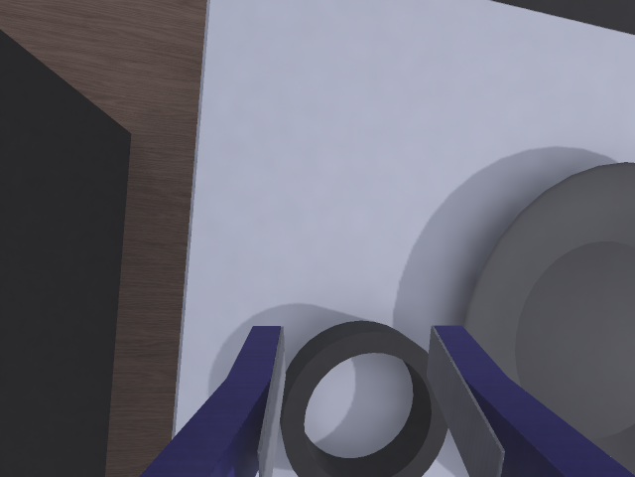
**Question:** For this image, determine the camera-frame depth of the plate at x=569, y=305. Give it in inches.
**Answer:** 10.1 in.

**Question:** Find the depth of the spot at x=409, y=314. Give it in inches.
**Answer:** 9.3 in.

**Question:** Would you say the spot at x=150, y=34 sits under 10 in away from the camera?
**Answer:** No.

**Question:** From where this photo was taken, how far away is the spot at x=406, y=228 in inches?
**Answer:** 9.2 in.

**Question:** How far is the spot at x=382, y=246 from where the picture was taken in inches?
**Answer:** 9.1 in.

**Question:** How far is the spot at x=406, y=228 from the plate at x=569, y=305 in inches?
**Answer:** 5.2 in.

